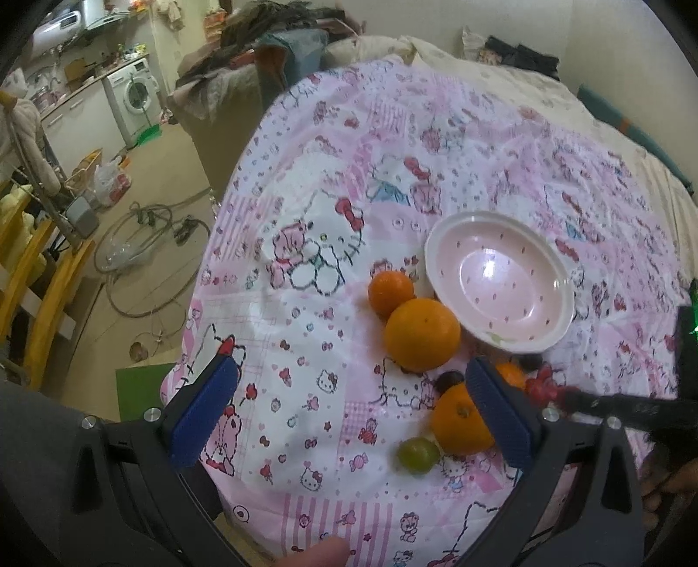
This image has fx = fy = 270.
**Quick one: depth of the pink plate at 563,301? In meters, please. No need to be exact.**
0.25

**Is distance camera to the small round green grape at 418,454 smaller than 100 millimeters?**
no

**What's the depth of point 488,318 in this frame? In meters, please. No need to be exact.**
0.26

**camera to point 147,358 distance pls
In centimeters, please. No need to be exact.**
69

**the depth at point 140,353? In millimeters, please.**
692

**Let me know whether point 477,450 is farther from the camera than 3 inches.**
yes

